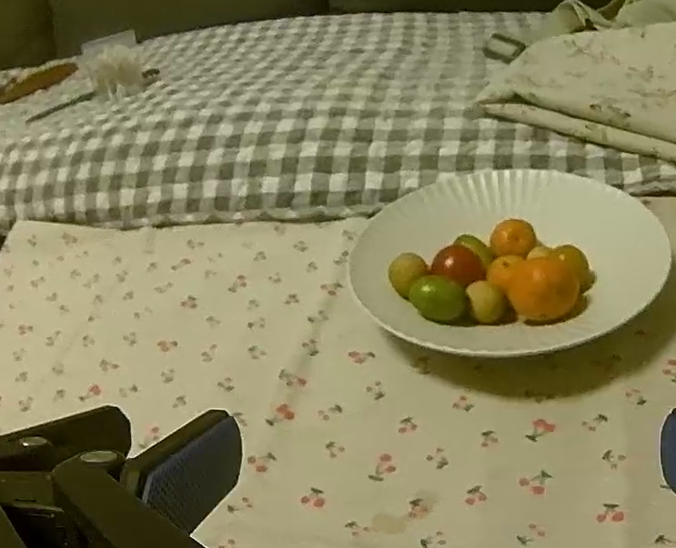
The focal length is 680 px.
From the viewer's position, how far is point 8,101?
103.6 centimetres

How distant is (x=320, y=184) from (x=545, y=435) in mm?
311

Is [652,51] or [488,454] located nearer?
[488,454]

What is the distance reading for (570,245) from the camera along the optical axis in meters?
0.465

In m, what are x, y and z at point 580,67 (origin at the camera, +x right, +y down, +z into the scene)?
(0.236, -0.206, 0.620)

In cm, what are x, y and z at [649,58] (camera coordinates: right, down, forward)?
(30.8, -21.9, 60.8)

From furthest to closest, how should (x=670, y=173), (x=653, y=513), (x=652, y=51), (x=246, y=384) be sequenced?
(x=652, y=51)
(x=670, y=173)
(x=246, y=384)
(x=653, y=513)

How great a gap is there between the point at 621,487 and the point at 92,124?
0.645 metres

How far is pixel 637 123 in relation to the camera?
0.511 meters

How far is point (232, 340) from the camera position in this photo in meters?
0.477

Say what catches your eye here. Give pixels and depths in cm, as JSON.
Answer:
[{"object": "cherry-print cloth", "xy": [234, 324], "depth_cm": 49.0}, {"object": "white ribbed bowl", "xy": [596, 216], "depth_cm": 46.4}, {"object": "red fruit", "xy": [459, 263], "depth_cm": 43.3}]

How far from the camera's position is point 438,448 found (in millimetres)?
362

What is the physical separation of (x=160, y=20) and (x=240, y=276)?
75.0 cm

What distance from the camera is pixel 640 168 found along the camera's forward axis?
19.52 inches

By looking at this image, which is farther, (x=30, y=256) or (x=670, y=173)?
(x=30, y=256)

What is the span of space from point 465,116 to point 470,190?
0.338ft

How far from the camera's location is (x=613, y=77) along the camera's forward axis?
59.1 cm

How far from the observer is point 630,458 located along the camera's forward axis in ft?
1.054
